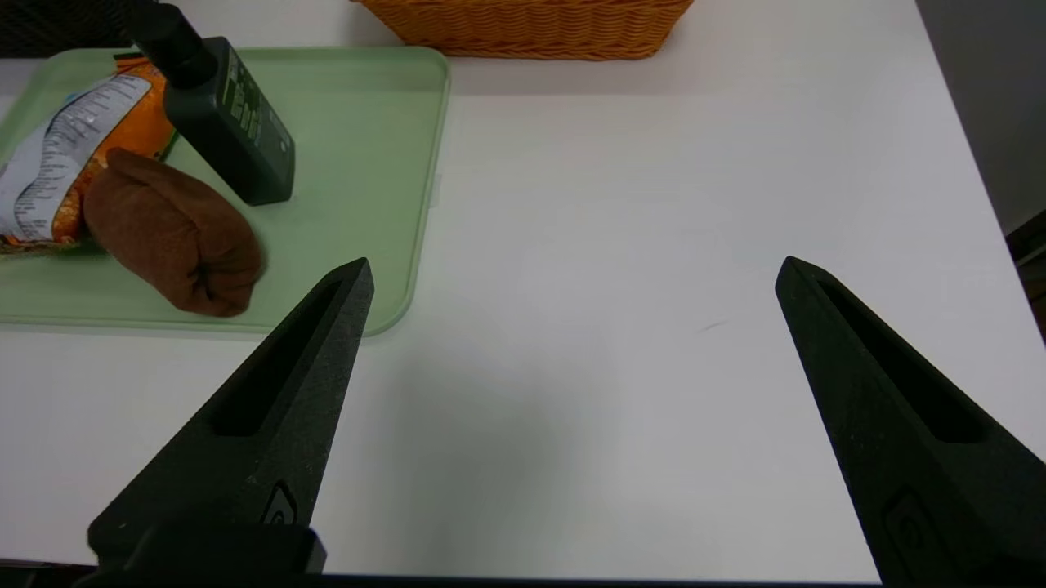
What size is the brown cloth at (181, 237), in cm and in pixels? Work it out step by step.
Physical span: about 12.2 cm
Edges: (100, 173), (250, 292)
Span in pixels = sqrt((250 - 100)^2 + (292 - 173)^2) = 191 px
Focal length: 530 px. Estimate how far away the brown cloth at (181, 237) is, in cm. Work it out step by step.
Depth = focal length * physical span / span in pixels = 530 * 12.2 / 191 = 33.9 cm
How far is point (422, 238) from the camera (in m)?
0.383
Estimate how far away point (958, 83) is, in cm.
69.2
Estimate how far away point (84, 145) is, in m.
0.374
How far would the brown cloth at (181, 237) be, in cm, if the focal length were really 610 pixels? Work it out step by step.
Depth = focal length * physical span / span in pixels = 610 * 12.2 / 191 = 39.0 cm
